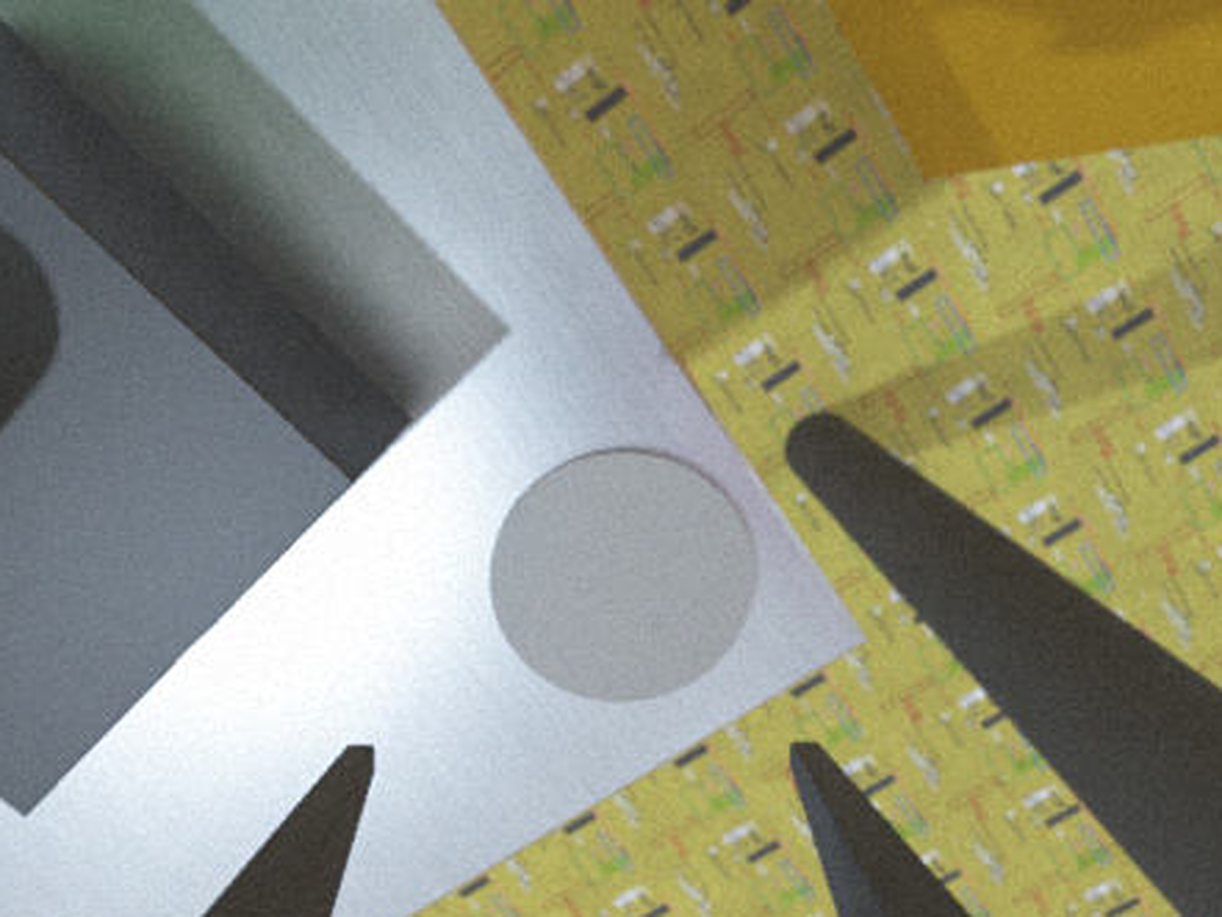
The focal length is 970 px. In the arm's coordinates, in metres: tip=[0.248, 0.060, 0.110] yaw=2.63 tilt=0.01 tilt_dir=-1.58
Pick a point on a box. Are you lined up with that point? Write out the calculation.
Box: at (67, 403)
Going straight down, the gripper lands at: (582, 514)
Error right in the image ≈ -0.122 m
Error up in the image ≈ 0.051 m
Image right, in the arm's axes = (cos(yaw), sin(yaw)) = (cos(2.63), sin(2.63)) = (-0.872, 0.490)
Image up, in the arm's axes = (-sin(yaw), cos(yaw)) = (-0.490, -0.872)
Move = error right × image right + error up × image up = -0.122 × (-0.872, 0.490) + 0.051 × (-0.490, -0.872) = (0.081, -0.104) m
New position = tip + move = (0.248, 0.060) + (0.081, -0.104) = (0.329, -0.044) m
Distance to move = √(0.081² + (-0.104)²) = 0.132 m
Lined up (within 0.02 m)? 0.132 ≥ 0.02, so no
